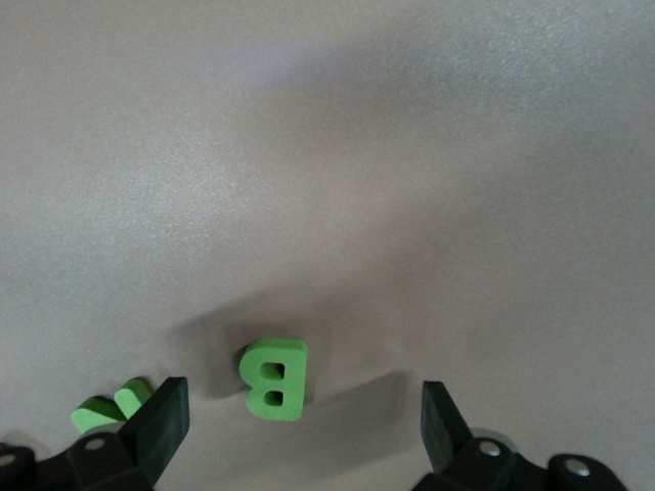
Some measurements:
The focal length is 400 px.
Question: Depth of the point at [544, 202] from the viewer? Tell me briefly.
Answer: It's roughly 14.4 cm from the lens.

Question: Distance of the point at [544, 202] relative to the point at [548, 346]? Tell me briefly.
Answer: It's about 5.8 cm.

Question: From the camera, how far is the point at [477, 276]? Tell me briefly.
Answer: I'd estimate 15.1 cm.

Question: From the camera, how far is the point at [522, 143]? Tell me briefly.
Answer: The depth is 13.9 cm.

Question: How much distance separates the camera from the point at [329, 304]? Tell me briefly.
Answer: I'd say 15.3 cm.

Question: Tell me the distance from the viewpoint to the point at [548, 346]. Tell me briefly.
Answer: The camera is 15.7 cm from the point at [548, 346].

